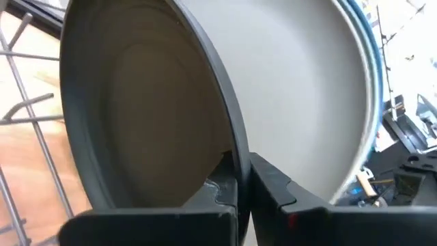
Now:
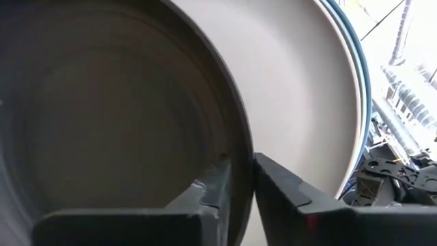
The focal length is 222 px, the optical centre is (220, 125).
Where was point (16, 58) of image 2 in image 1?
[72, 63]
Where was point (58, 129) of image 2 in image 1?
[102, 119]
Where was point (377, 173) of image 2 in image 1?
[418, 168]
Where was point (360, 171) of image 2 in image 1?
[397, 168]
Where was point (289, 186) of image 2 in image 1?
on the gripper
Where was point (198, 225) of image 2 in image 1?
on the gripper
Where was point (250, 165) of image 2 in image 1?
on the gripper
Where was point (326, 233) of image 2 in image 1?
on the gripper
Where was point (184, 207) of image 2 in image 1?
on the gripper
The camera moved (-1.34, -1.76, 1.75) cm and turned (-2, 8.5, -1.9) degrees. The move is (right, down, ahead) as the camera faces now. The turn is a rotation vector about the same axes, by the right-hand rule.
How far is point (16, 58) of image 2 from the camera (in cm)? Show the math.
Match in image 1: (72, 63)
Lens distortion: small
Without the rotation = (72, 63) rotated by (2, -8.5, 1.9) degrees = (19, 40)
Disparity in y = 40 - 58 = -18 px
Pixels from centre = 40 - 125 = -85 px
Depth = (focal length × move down - pixels from centre × move ahead) / disparity = (222 × (-1.76) - (-85) × 1.75) / (-18) = (-390.72 - (-148.75)) / (-18) = -241.97 / (-18) = 13.4 cm
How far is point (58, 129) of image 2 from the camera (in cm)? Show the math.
Match in image 1: (102, 119)
Lens distortion: small
Without the rotation = (102, 119) rotated by (2, -8.5, 1.9) degrees = (56, 105)
Disparity in y = 105 - 129 = -24 px
Pixels from centre = 105 - 125 = -20 px
Depth = (focal length × move down - pixels from centre × move ahead) / disparity = (222 × (-1.76) - (-20) × 1.75) / (-24) = (-390.72 - (-35)) / (-24) = -355.72 / (-24) = 14.8 cm
